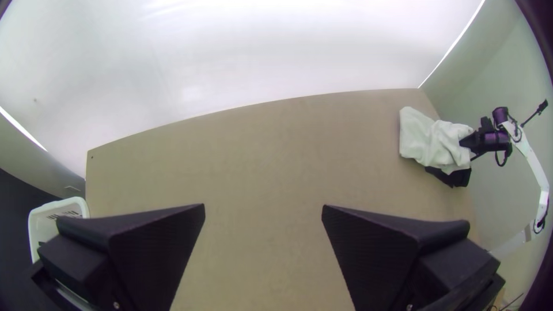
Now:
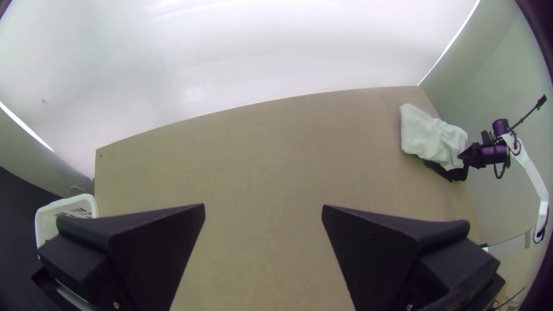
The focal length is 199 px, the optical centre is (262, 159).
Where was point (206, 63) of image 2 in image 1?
[202, 63]
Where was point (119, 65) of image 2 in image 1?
[113, 64]
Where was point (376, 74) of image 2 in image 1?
[375, 75]
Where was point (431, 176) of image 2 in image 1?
[431, 181]
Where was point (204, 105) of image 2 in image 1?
[200, 105]
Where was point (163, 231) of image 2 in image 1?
on the gripper
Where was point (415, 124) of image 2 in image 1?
[413, 127]
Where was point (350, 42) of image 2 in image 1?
[350, 43]
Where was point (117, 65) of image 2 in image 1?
[110, 65]
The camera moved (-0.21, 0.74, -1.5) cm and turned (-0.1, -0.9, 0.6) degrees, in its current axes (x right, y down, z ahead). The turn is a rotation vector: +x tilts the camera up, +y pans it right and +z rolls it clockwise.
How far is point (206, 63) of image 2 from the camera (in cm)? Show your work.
Same point in image 1: (202, 63)
Lens distortion: too large to triangulate
Depth: about 46.7 cm
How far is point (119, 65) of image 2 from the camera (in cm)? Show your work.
Same point in image 1: (113, 64)
Lens distortion: too large to triangulate
Depth: about 36.0 cm
